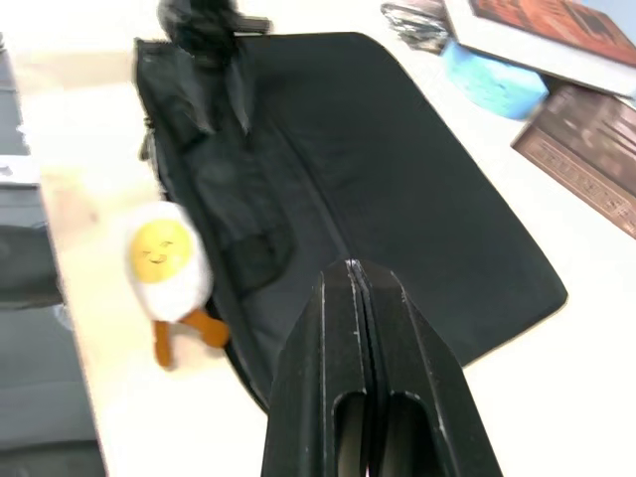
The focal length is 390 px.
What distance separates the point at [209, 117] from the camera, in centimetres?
31.0
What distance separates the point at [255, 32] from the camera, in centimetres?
32.7
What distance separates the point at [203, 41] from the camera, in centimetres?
29.8
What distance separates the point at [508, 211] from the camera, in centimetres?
36.0
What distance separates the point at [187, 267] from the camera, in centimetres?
25.0
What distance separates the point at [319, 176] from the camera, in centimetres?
31.5
